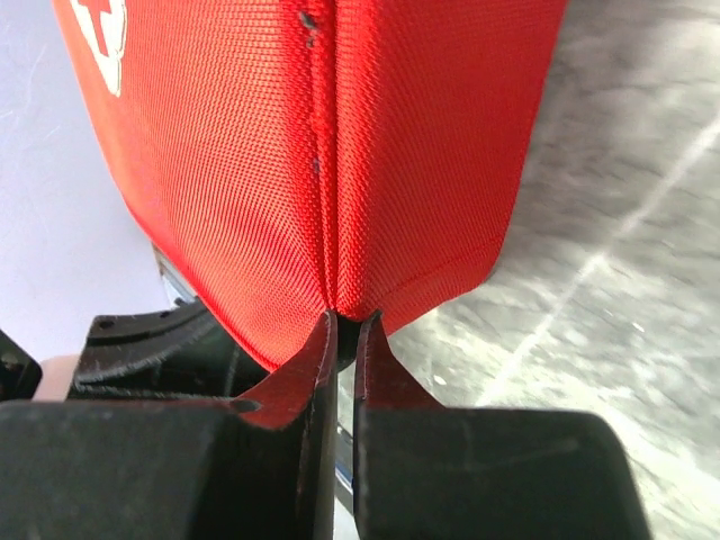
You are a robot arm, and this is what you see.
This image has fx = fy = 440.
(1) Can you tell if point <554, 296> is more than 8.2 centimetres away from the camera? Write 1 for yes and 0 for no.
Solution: 1
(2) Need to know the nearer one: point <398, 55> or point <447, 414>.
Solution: point <447, 414>
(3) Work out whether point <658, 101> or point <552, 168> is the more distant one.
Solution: point <552, 168>
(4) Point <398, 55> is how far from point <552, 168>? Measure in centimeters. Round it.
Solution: around 9 centimetres
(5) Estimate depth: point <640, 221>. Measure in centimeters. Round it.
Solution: around 14 centimetres
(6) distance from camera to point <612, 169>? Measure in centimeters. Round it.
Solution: around 14 centimetres
